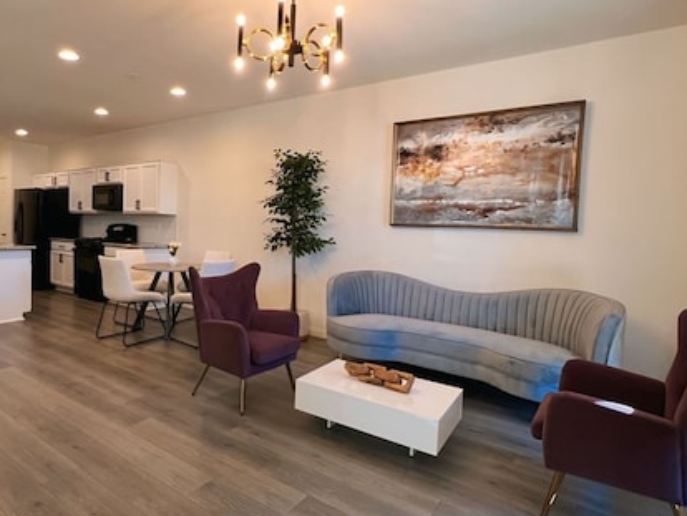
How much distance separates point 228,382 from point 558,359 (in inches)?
94.1

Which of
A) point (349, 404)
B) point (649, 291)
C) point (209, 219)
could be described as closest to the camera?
point (349, 404)

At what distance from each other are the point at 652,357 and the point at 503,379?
1336 mm

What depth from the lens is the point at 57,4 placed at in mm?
2646

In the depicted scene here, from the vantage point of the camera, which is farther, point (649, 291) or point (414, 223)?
point (414, 223)

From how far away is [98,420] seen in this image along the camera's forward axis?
2.61m

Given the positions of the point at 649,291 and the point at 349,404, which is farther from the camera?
the point at 649,291

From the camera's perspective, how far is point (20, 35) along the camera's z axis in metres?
3.08

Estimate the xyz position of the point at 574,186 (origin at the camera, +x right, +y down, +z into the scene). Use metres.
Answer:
(1.84, -0.60, 3.88)

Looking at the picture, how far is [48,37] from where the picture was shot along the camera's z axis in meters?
3.14

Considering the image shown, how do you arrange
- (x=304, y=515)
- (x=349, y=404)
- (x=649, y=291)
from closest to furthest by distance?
(x=304, y=515), (x=349, y=404), (x=649, y=291)

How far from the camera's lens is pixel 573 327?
3499 mm

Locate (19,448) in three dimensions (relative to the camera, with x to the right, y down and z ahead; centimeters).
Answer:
(-186, 109, 219)

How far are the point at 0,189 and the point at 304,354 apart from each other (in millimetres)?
7596

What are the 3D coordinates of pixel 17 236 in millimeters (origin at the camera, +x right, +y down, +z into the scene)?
(-6308, -418, 7270)

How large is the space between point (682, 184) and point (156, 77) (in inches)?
184

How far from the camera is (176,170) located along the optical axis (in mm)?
6121

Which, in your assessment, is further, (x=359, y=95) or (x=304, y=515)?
(x=359, y=95)

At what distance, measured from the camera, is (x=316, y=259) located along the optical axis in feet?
16.8

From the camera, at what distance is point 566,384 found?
8.60 feet

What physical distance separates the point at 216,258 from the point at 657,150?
178 inches

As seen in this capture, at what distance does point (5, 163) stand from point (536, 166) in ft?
30.0

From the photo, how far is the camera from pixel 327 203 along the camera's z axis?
4995mm
